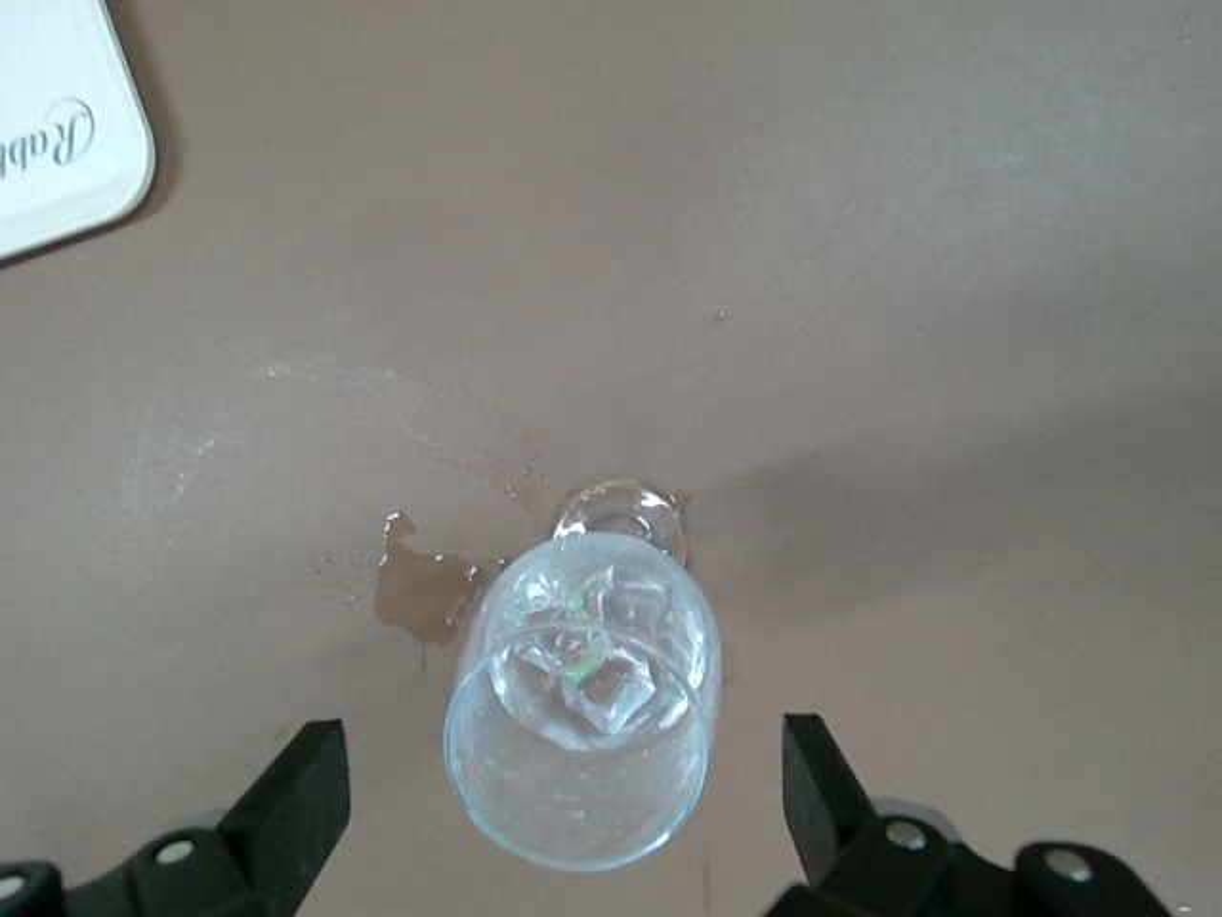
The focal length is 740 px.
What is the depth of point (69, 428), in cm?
38.0
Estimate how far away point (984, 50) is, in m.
0.33
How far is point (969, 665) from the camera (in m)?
0.37
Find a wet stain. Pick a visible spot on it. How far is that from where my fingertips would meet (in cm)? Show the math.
Where the fingertips would meet: pixel (566, 730), depth ≈ 16.4 cm
Wet stain: pixel (426, 593), depth ≈ 37.9 cm
Ahead = object depth − fingertip depth = 37.9 − 16.4 = 21.5 cm
Right of the fingertips ≈ -8.6 cm
Down from the fingertips ≈ 0.8 cm
Distance = √(ahead² + right² + down²) = √(21.5² + (-8.6)² + 0.8²) = 23.2 cm
